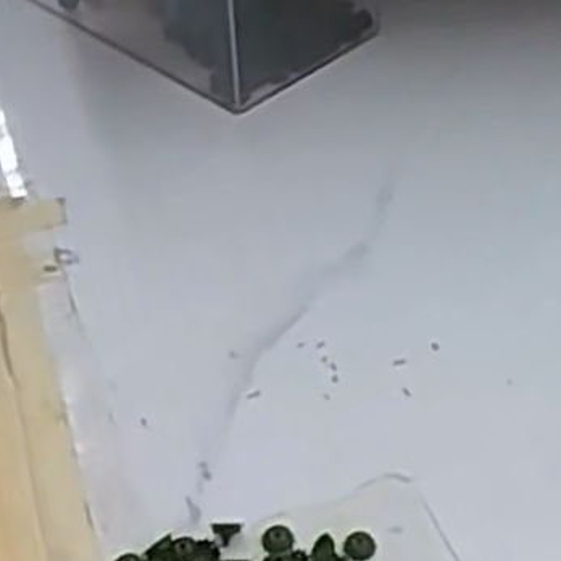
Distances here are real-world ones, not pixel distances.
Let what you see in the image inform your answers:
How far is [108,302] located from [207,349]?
0.137 feet

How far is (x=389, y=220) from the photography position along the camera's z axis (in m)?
0.398

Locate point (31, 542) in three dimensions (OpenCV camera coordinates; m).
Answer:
(-0.063, 0.067, 0.307)

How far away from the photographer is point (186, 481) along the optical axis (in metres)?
0.323

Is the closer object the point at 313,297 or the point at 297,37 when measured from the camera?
the point at 313,297

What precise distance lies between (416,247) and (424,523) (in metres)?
0.107

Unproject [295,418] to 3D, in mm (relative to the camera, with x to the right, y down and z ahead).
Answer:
(5, 40, 339)

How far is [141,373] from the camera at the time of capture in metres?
0.353

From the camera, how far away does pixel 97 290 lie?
15.15 inches

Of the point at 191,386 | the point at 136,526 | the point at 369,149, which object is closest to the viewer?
the point at 136,526

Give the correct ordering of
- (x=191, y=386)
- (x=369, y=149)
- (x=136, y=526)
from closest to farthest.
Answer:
1. (x=136, y=526)
2. (x=191, y=386)
3. (x=369, y=149)

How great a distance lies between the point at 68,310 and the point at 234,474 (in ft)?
0.289

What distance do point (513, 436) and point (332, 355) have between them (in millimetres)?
62

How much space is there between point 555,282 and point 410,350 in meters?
0.055

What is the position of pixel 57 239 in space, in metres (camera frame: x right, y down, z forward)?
(-0.075, -0.014, 0.400)

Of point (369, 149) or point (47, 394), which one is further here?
point (369, 149)

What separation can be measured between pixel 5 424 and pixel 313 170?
0.475 ft

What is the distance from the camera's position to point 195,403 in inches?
13.47

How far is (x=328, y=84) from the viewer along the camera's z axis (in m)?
0.465

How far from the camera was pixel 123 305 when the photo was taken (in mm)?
378

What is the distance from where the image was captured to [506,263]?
0.378 m

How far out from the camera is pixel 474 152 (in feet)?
1.373

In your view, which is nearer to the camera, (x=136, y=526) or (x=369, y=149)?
(x=136, y=526)
